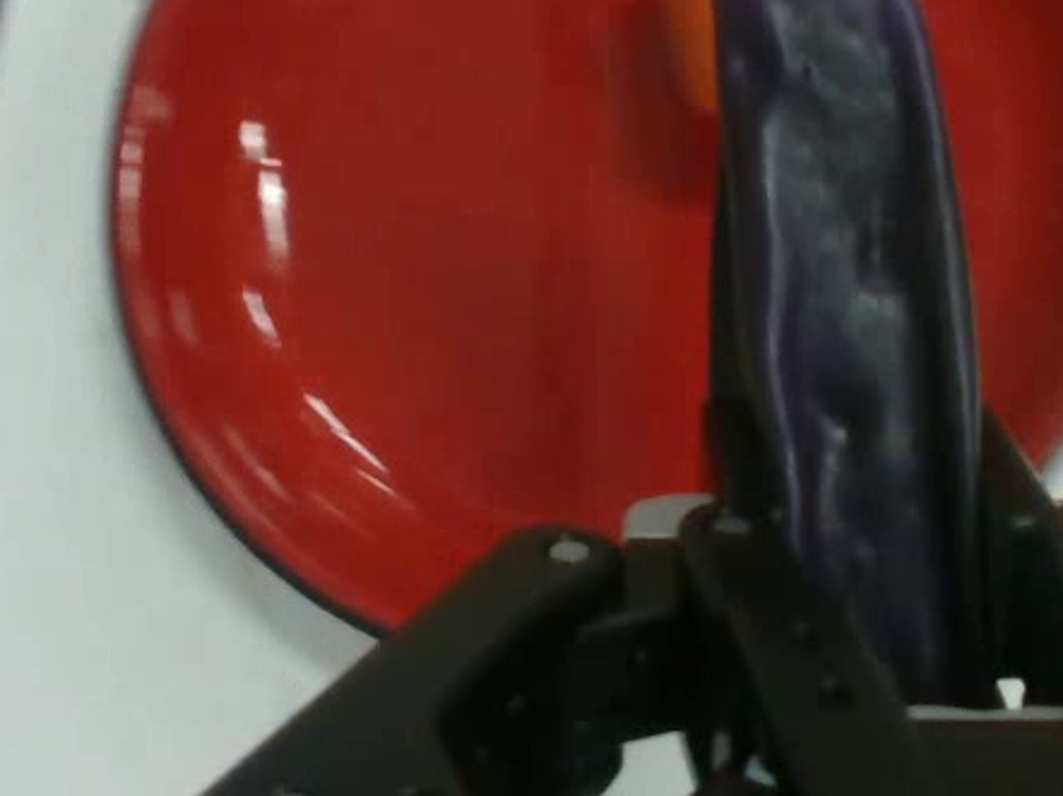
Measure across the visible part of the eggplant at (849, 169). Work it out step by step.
Actual size ≈ 2.6 cm
Edge pixels: (726, 184), (950, 158)
Apparent size = √((950 − 726)² + (184 − 158)²) = 226 px
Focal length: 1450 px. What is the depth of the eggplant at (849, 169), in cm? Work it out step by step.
Depth = focal length × actual size / apparent size = 1450 × 2.6 / 226 = 16.7 cm
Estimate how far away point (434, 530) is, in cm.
34.2
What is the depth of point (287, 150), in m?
0.373
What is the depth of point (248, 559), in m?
0.361
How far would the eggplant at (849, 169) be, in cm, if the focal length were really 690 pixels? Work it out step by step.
Depth = focal length × actual size / apparent size = 690 × 2.6 / 226 = 7.9 cm
